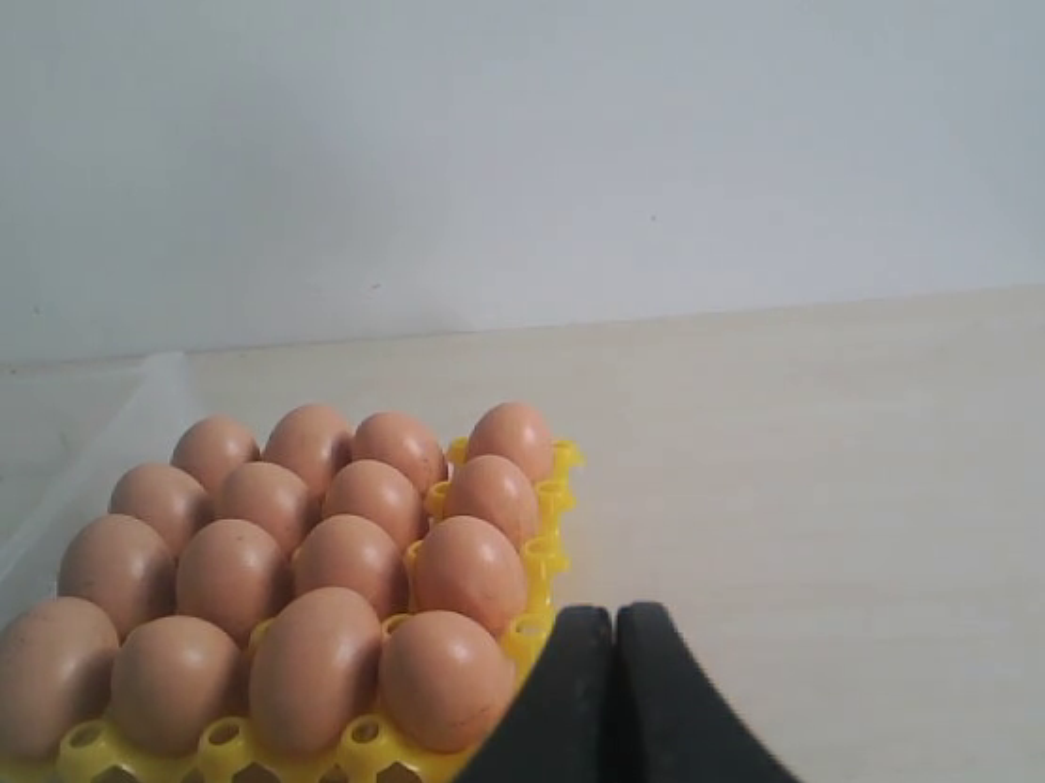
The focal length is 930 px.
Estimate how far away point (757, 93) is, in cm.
63.5
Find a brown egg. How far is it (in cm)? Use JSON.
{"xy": [61, 648], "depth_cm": 32.7}
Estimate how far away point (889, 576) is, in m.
0.44
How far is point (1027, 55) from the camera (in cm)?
63.5
